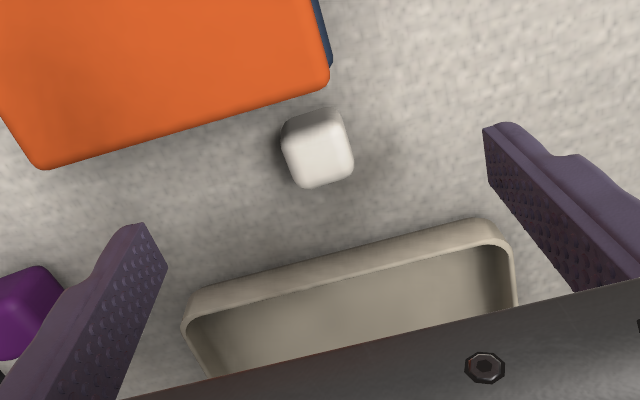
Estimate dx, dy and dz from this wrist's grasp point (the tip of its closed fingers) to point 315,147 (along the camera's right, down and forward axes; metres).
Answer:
(0.000, -0.021, 0.025)

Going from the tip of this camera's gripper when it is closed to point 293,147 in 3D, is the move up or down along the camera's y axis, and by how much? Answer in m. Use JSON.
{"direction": "up", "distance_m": 0.021}

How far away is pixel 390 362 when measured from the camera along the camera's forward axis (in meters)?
0.061

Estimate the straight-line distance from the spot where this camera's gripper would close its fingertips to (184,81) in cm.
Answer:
5.5

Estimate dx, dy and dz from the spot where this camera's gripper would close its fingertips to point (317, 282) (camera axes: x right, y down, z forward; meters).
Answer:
(0.001, 0.037, 0.060)

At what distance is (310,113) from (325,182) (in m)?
0.029

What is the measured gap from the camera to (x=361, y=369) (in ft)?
0.201

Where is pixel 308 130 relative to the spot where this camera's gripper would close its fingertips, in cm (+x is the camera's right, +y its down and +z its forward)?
(-0.3, -2.7, 2.5)

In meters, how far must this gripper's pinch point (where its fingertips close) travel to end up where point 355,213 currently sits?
0.073

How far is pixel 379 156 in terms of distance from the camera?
0.687ft

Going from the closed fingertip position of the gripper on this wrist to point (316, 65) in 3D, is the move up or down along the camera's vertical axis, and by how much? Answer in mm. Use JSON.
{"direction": "up", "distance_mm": 42}

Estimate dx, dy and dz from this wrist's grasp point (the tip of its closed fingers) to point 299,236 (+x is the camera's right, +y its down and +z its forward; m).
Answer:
(-0.008, 0.017, 0.076)

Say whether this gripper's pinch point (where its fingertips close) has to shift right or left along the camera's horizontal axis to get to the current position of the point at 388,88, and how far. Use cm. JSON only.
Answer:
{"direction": "right", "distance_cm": 3.0}

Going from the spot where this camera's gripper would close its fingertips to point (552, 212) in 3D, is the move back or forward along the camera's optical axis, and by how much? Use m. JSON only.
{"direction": "back", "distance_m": 0.048}

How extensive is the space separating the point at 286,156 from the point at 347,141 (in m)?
0.025

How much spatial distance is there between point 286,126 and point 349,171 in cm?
3.1

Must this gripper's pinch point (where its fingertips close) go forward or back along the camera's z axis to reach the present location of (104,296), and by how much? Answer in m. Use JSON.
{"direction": "back", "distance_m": 0.031}

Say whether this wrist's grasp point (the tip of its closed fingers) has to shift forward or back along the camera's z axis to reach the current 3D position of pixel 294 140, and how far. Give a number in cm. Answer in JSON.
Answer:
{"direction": "forward", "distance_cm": 2.5}

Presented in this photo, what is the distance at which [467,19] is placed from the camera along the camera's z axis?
182mm

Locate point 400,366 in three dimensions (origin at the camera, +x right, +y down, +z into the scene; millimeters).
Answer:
(10, 21, 60)
